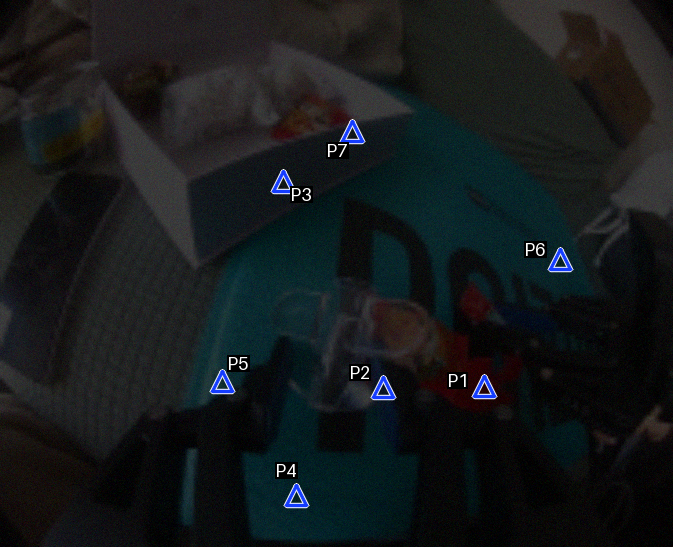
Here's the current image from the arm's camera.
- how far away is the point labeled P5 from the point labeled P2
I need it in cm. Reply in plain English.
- Between the point labeled P2 and the point labeled P5, the distance is 7.9 centimetres.
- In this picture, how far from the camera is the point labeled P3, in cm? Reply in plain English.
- Looking through the camera, the point labeled P3 is about 15.3 centimetres away.
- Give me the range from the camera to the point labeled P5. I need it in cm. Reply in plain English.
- Seen from the camera, the point labeled P5 lies at a depth of 11.7 centimetres.
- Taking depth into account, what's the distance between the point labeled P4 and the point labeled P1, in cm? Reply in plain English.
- The point labeled P4 and the point labeled P1 sit about 12.2 centimetres from each other.
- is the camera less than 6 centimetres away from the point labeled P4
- no
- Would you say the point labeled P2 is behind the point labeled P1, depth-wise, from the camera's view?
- no
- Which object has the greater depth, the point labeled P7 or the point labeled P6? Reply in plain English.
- Of the point labeled P7 and the point labeled P6, the one with the larger depth is the point labeled P6.
